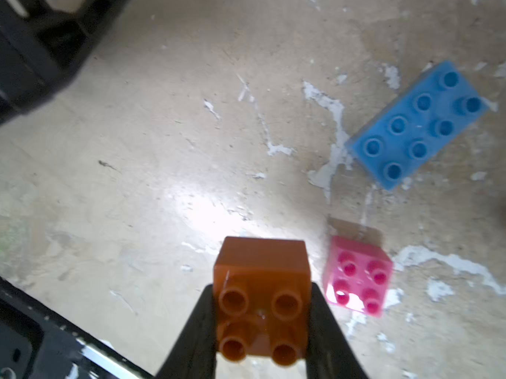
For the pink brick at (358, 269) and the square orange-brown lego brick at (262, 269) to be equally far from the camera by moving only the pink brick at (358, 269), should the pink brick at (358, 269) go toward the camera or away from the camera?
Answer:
toward the camera
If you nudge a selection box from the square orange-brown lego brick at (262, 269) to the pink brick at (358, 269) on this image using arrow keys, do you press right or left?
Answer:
right
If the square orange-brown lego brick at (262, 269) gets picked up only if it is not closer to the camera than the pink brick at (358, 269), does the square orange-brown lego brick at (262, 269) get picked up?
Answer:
no
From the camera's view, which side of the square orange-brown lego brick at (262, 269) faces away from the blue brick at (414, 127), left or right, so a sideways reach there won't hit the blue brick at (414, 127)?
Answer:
left
